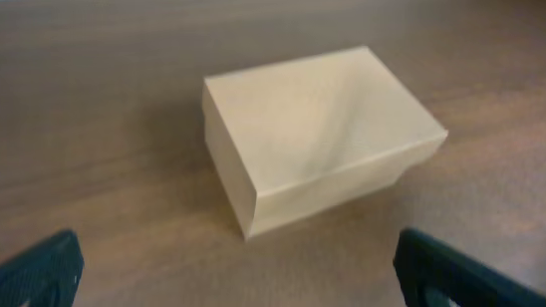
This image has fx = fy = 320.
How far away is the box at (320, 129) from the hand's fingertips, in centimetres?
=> approximately 20.6 cm
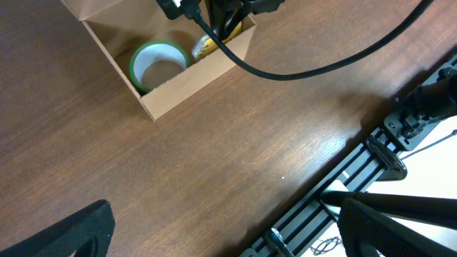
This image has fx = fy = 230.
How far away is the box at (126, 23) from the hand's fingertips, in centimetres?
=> approximately 35.9 cm
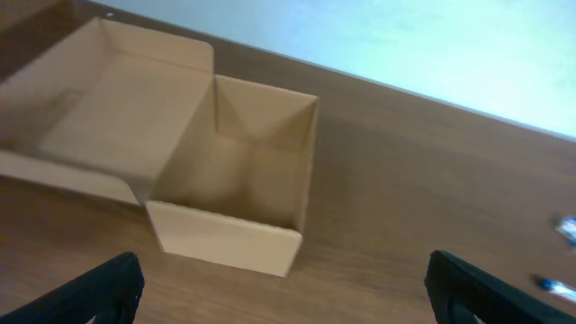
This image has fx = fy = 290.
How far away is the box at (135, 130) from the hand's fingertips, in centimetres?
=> approximately 24.8 cm
